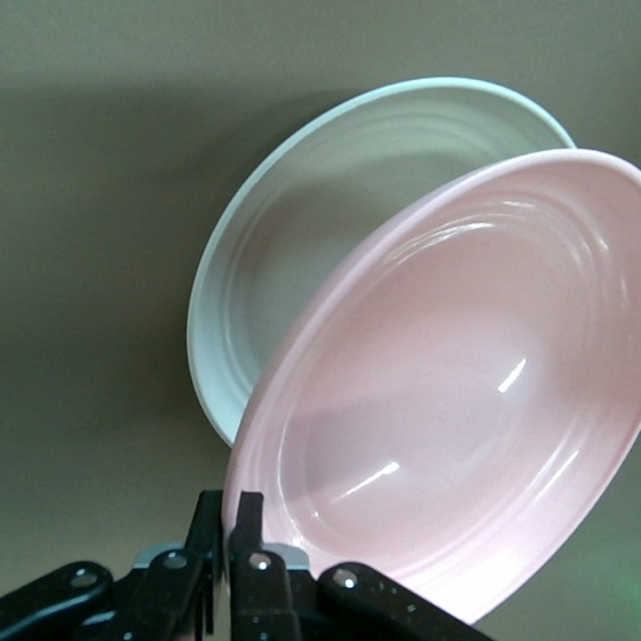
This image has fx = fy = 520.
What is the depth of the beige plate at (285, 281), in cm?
22.1
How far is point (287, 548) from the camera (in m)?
0.138
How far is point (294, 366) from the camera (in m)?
0.135
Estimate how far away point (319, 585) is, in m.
0.109
